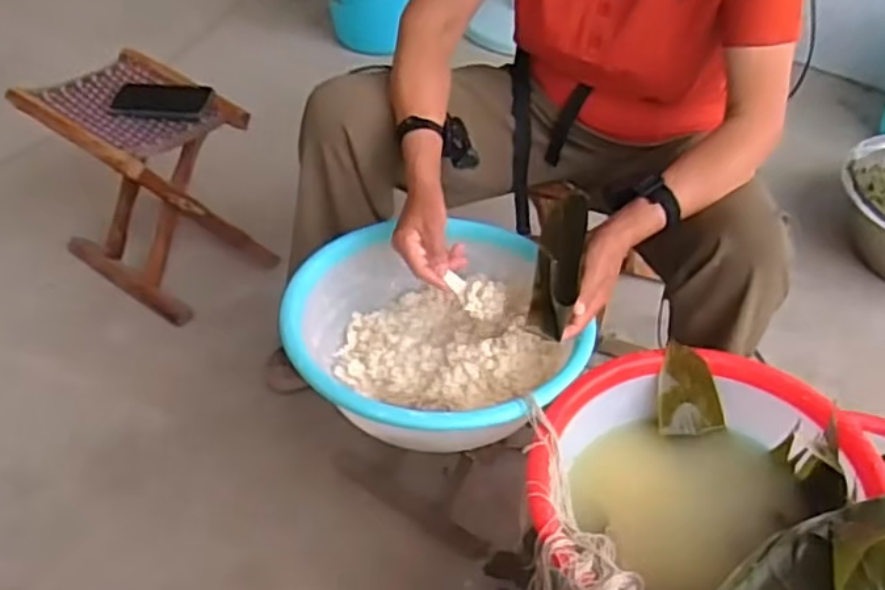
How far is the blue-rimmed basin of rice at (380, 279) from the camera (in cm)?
97.8
